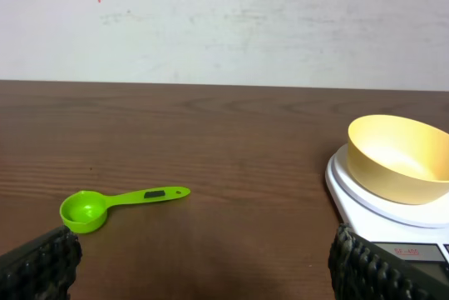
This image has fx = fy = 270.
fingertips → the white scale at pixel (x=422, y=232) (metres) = 0.275
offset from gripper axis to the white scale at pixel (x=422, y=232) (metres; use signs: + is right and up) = (0.212, -0.117)
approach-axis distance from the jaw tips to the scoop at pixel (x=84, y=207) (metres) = 0.162
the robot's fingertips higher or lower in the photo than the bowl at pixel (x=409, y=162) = lower
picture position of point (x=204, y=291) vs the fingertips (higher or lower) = lower
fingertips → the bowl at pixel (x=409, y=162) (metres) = 0.330
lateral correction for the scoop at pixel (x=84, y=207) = left
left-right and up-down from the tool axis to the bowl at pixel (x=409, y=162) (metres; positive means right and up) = (0.241, -0.081)
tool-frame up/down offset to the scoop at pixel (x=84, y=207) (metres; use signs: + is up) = -0.111
